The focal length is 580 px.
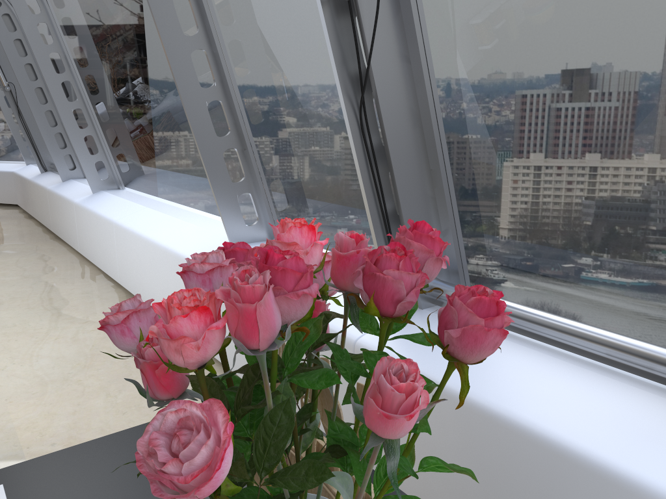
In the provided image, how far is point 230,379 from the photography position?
0.59 m

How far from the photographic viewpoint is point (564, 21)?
65.1 inches

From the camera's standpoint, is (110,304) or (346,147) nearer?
(346,147)

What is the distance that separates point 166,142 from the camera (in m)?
4.75

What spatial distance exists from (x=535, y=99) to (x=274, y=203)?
2.08 metres

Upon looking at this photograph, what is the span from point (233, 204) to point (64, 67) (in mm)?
3659

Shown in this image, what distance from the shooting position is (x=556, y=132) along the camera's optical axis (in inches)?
71.8

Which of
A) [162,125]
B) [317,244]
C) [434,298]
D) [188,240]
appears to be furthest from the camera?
[162,125]

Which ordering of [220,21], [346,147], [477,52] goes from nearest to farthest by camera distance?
[477,52] < [346,147] < [220,21]

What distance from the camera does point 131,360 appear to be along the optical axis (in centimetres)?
373

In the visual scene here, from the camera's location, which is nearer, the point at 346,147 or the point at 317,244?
the point at 317,244

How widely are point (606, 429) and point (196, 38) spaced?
2.85m

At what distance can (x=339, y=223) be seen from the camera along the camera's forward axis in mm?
3108

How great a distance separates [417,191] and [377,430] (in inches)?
77.2

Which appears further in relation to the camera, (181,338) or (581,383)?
(581,383)

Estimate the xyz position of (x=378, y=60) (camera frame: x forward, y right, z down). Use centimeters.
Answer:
(207, 16, -68)

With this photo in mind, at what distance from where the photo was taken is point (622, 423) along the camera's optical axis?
1.63m

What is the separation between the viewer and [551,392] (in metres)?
1.81

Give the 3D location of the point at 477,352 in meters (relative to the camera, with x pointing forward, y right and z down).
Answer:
(0.47, 0.12, 0.08)

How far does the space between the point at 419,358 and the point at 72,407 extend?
6.74ft

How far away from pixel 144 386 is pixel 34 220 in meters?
9.44

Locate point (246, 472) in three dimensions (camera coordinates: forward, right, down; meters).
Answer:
(0.44, -0.07, 0.17)

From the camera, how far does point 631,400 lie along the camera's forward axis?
1692mm
